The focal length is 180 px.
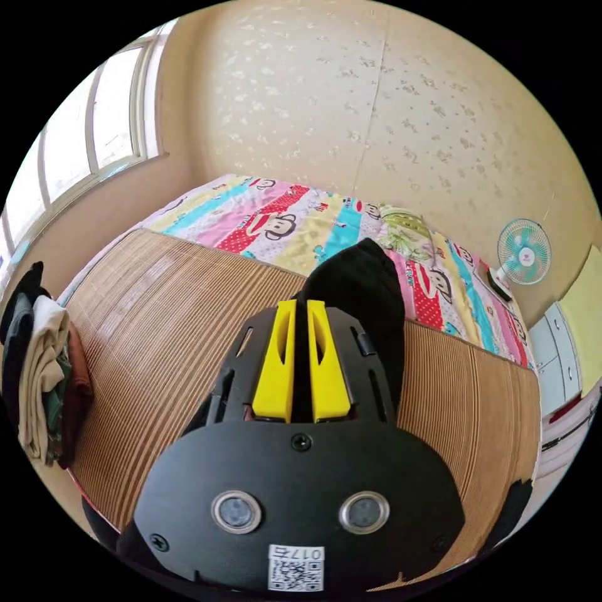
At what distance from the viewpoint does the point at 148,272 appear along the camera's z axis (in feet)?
1.42

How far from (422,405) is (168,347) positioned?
562 millimetres

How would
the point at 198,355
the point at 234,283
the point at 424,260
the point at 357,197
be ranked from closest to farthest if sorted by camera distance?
the point at 198,355
the point at 234,283
the point at 424,260
the point at 357,197

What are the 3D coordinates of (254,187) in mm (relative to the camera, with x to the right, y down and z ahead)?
(-274, -695, 869)

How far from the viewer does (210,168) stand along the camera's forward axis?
1026 millimetres

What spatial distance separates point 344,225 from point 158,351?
75.4cm

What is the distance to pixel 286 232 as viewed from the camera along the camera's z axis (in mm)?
595

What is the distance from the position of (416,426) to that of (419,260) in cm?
59.0

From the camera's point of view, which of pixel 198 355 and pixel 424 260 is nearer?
pixel 198 355

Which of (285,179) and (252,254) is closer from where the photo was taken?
(252,254)

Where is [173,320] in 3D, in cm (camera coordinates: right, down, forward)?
(-30.2, 2.9, 35.2)

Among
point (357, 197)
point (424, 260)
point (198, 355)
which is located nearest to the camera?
point (198, 355)

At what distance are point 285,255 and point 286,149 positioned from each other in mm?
842

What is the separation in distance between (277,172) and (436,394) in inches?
51.97

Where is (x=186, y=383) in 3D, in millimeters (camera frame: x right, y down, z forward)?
(-219, 144, 277)

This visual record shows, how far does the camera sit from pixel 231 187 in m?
0.87

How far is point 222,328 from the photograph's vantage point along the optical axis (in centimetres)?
35.5

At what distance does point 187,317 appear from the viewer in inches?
14.19

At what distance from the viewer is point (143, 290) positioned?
39.2 centimetres

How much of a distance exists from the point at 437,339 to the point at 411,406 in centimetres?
21.4

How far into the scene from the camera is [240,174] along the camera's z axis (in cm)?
101.0

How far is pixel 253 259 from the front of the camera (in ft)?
1.62
